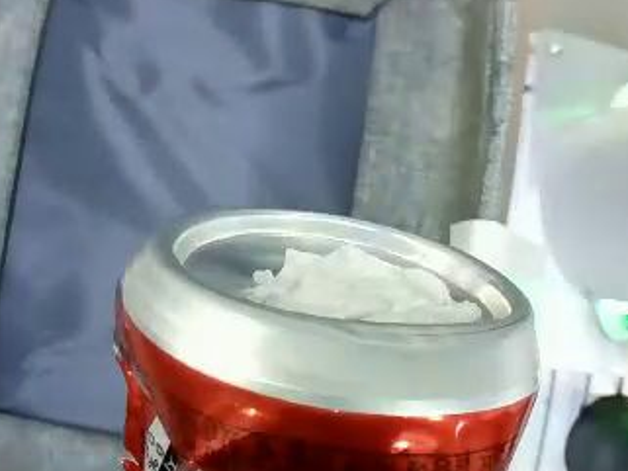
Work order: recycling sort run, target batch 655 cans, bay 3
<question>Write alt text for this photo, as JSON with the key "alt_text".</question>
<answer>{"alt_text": "Close-up of a dented red and silver can with a crumpled white material on its end, in front of a grey-edged area with a blue lining."}</answer>
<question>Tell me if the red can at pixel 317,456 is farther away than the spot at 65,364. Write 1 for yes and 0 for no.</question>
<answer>0</answer>
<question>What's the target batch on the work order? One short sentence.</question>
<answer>The target batch is 655 cans.</answer>
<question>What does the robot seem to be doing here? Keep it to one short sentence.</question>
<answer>It seems to be handling or moving a drink can, possibly to sort or discard it.</answer>
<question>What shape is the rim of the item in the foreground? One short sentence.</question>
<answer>The rim is round, and looks oval from this angle.</answer>
